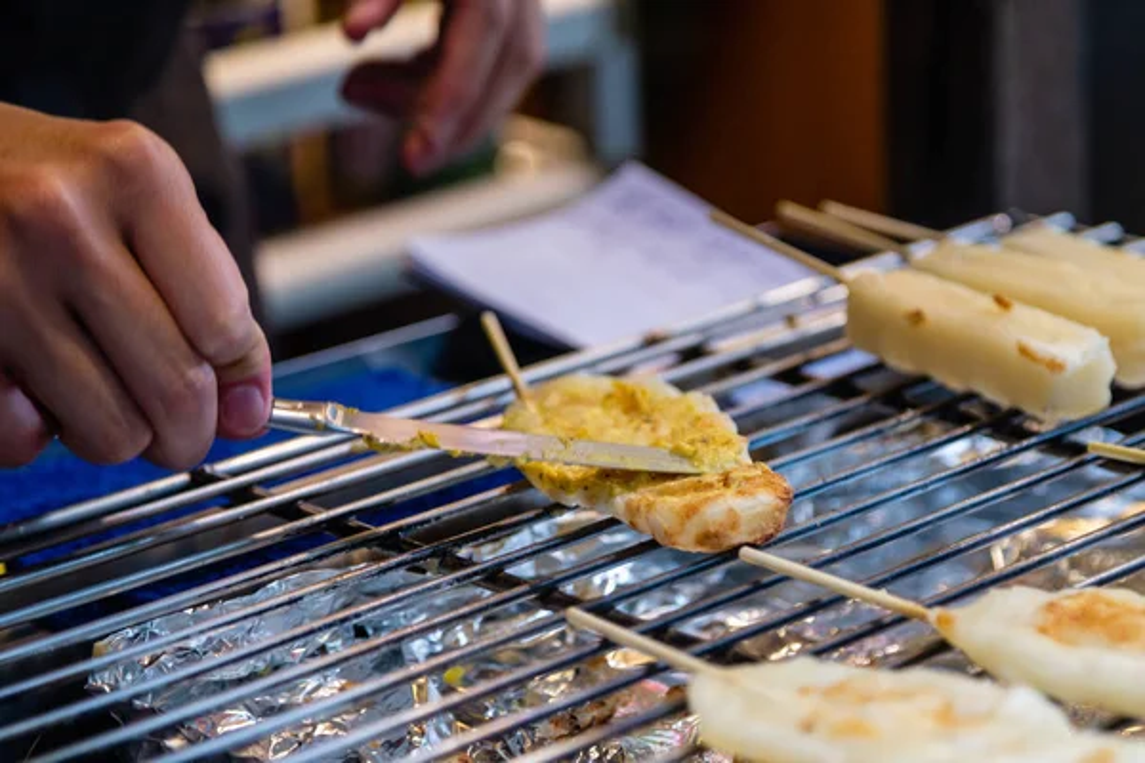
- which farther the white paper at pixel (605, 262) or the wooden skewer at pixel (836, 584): white paper
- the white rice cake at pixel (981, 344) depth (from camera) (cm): 80.5
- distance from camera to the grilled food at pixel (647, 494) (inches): 29.0
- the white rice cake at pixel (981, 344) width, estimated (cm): 3.5
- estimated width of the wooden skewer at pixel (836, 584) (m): 0.004
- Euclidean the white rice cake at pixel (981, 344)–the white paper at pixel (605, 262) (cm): 31.2
